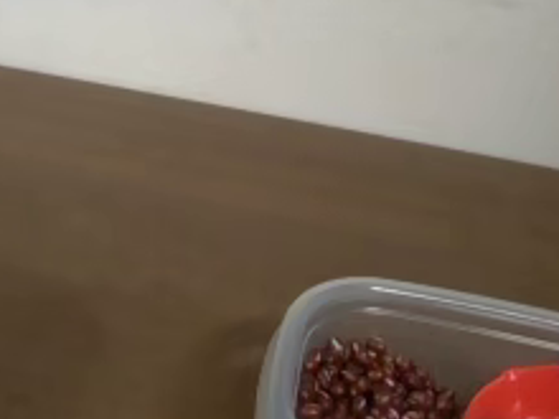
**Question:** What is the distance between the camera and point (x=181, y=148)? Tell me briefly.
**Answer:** That's 56.3 centimeters.

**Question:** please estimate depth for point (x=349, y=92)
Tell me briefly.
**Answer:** About 63.0 centimeters from the camera.

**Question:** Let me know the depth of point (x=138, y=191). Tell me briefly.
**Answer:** That's 49.9 centimeters.

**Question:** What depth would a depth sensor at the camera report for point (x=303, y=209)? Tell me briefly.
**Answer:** About 51.4 centimeters from the camera.

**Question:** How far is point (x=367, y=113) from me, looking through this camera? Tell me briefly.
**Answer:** It's roughly 63.6 centimeters from the lens.

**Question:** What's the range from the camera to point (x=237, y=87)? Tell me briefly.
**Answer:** Looks like 63.8 centimeters.

